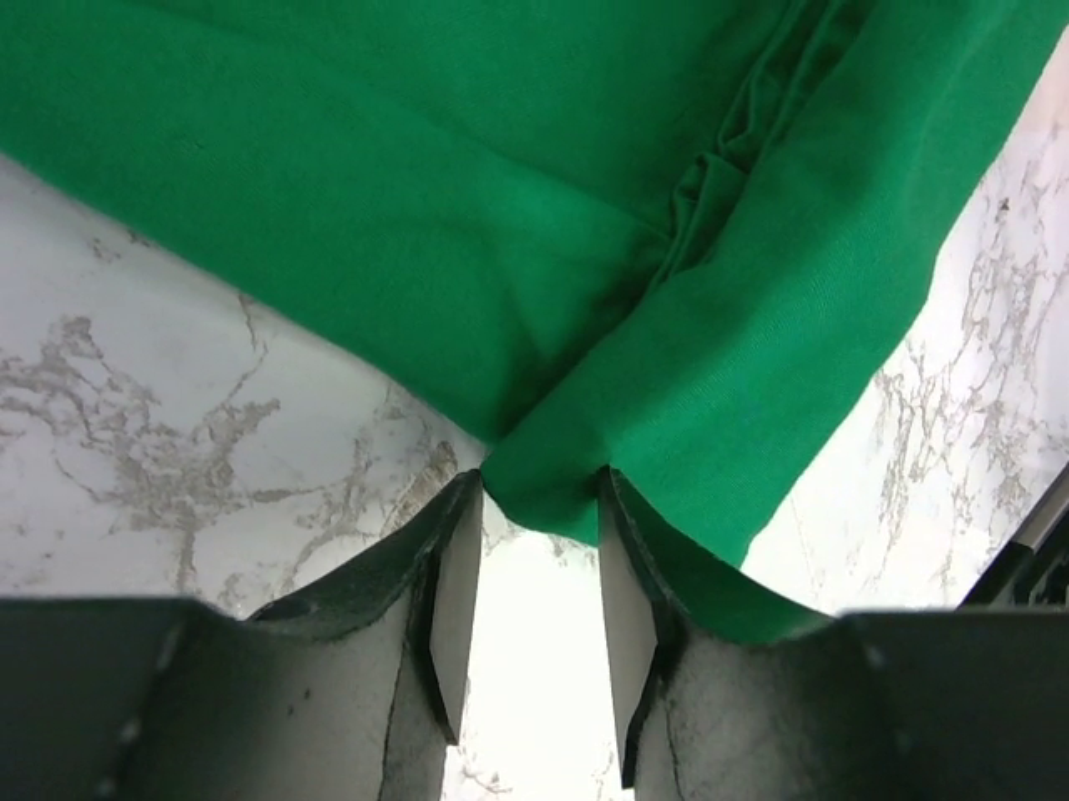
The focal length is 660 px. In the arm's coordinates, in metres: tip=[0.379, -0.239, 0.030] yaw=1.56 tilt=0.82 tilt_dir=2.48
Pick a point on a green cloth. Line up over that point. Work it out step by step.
Green cloth: at (637, 232)
Spot straight below the gripper: (533, 483)
Gap right in the image ≈ 0.038 m
Gap up in the image ≈ 0.055 m
Image right, in the arm's axes = (cos(yaw), sin(yaw)) = (cos(1.56), sin(1.56)) = (0.011, 1.000)
Image up, in the arm's axes = (-sin(yaw), cos(yaw)) = (-1.000, 0.011)
Move = gap right × image right + gap up × image up = 0.038 × (0.011, 1.000) + 0.055 × (-1.000, 0.011) = (-0.055, 0.039) m
Goal = tip + move = (0.379, -0.239) + (-0.055, 0.039) = (0.324, -0.200) m
Distance to move = √((-0.055)² + 0.039²) = 0.067 m
Lined up before moving (within 0.02 m)? 0.067 ≥ 0.02, so no
